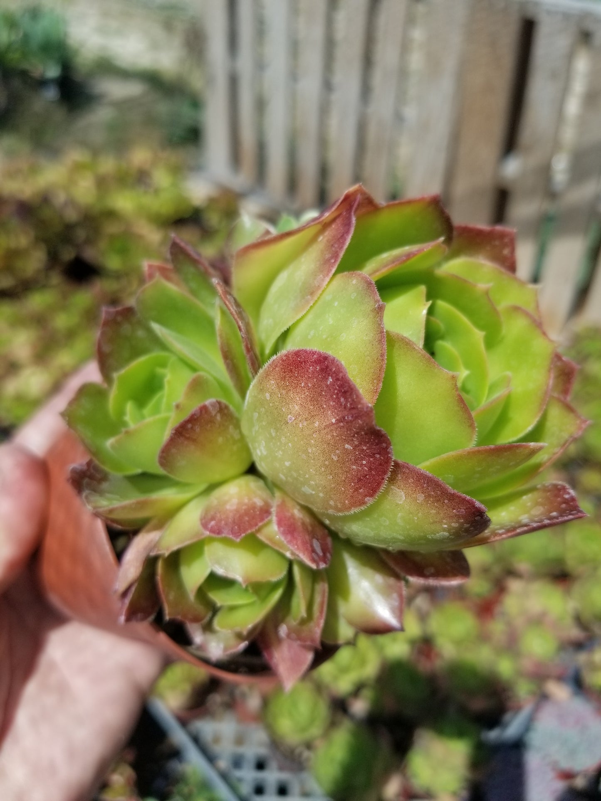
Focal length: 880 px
Q: how far the green fleshy leaf at (x=413, y=514) from the terracotta pot at (x=97, y=566)
Tell me briefly.
A: Looks like 3.8 inches.
